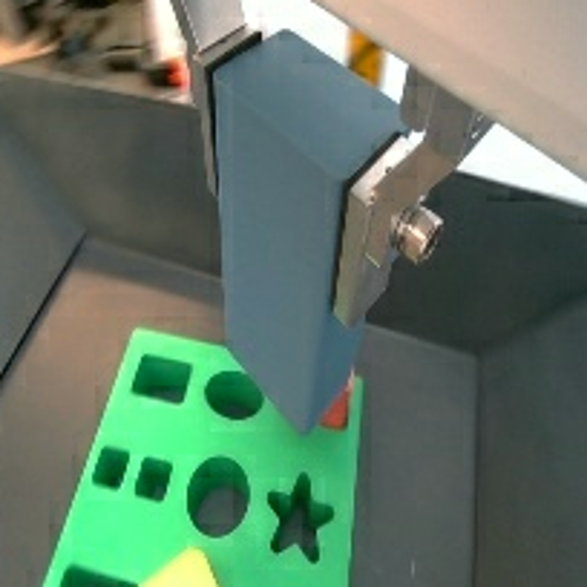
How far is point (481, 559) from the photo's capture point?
39.0 cm

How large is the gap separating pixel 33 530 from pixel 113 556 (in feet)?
0.369

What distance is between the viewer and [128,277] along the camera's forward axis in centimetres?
54.1

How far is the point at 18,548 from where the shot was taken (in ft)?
1.262

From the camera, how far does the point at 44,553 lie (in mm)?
384

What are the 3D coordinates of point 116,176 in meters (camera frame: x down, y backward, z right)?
(-0.101, -0.513, -0.205)

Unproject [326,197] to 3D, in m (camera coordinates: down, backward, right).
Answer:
(-0.018, -0.115, 0.008)

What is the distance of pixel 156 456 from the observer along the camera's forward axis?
381 millimetres

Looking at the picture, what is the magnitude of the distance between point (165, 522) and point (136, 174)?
0.292m

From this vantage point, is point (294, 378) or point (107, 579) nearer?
point (294, 378)

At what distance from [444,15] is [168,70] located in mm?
483

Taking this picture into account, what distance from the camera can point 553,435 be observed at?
0.396 m

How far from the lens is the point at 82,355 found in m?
0.485

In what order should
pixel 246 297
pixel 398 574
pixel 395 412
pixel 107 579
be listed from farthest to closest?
pixel 395 412 > pixel 398 574 > pixel 107 579 > pixel 246 297

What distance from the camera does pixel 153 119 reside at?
0.461 meters

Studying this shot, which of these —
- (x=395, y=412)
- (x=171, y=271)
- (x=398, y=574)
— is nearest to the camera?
(x=398, y=574)

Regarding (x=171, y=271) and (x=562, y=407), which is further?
(x=171, y=271)

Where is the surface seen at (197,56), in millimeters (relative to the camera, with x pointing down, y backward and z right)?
(-50, -127, -27)

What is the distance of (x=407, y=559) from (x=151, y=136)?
400 millimetres

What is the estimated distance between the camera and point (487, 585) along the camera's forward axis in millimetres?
376

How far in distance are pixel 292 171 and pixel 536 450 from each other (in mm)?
377

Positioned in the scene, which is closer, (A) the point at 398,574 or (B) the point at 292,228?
(B) the point at 292,228

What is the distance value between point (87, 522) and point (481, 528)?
1.120ft
